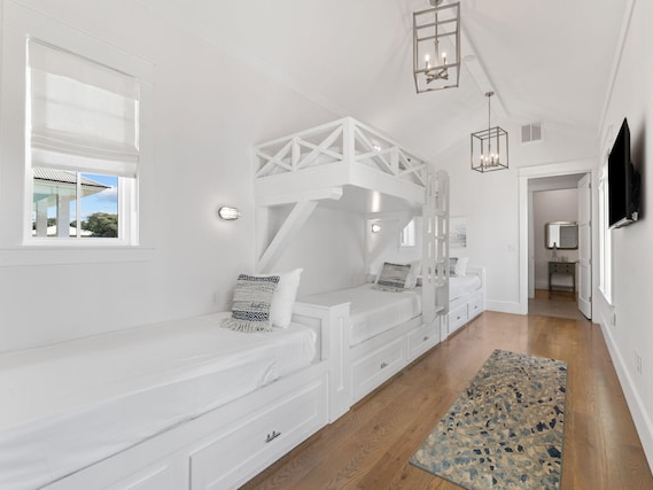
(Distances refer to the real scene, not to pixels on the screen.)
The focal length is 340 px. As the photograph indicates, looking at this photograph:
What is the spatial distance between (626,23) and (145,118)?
3.79 m

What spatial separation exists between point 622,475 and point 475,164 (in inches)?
217

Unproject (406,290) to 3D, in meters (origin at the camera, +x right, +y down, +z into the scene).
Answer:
(1.04, 0.59, 4.31)

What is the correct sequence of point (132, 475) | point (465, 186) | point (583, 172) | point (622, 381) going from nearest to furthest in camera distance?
point (132, 475)
point (622, 381)
point (583, 172)
point (465, 186)

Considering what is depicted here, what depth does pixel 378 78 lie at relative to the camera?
3950 mm

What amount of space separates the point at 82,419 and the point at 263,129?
2.77 meters

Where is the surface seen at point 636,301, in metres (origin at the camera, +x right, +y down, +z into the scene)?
(2.22, 0.40, 2.38)

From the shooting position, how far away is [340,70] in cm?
363

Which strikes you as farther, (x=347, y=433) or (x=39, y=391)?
(x=347, y=433)

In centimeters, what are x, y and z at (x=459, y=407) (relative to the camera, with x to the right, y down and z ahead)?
(104, 127, 261)

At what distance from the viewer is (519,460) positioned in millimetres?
1974

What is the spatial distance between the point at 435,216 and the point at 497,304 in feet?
10.5

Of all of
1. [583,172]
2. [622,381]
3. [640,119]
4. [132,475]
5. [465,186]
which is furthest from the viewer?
[465,186]

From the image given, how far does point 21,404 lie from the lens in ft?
4.21

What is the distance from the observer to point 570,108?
188 inches

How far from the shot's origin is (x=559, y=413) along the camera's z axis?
252cm

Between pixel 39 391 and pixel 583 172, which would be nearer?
pixel 39 391

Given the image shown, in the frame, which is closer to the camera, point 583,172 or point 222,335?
point 222,335

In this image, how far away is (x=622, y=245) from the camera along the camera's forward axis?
290 centimetres

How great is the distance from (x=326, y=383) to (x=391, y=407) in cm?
64

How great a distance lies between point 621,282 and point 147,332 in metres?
3.97

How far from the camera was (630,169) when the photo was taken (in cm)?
201

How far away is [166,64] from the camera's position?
2.59m
